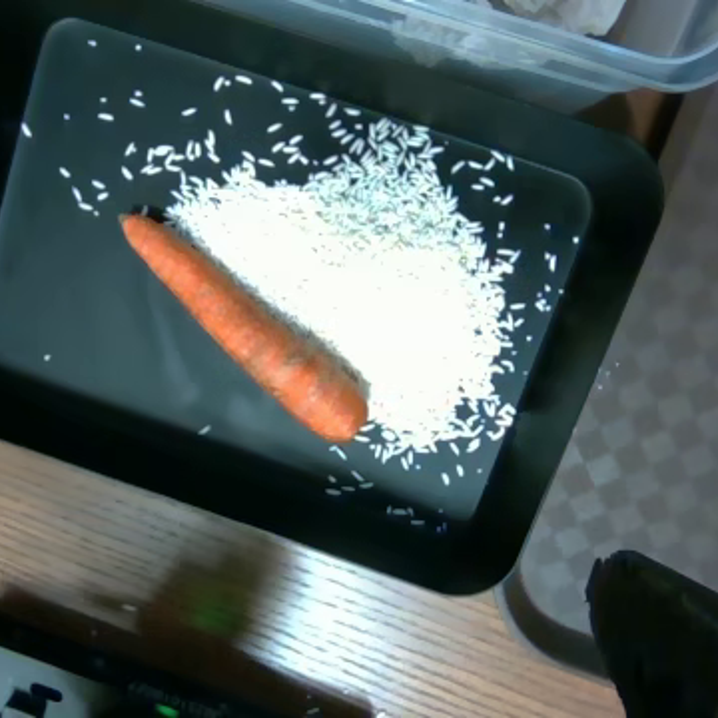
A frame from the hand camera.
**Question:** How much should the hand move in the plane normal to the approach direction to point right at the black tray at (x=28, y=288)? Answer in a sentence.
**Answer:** In the tool frame, pointing the fingers straight at the black tray at (x=28, y=288) calls for a shift of 4.5 in to the left and 1.1 in down.

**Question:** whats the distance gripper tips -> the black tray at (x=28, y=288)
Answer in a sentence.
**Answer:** Distance from the claw tips to the black tray is estimated at 9.5 in.

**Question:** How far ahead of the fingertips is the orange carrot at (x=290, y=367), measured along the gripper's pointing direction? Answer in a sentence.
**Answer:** The gripper's remaining advance to be level with the orange carrot is 6.6 in.

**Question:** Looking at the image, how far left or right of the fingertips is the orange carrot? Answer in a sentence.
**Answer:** To line the gripper up with the orange carrot, it needs to move 0.2 in to the right.

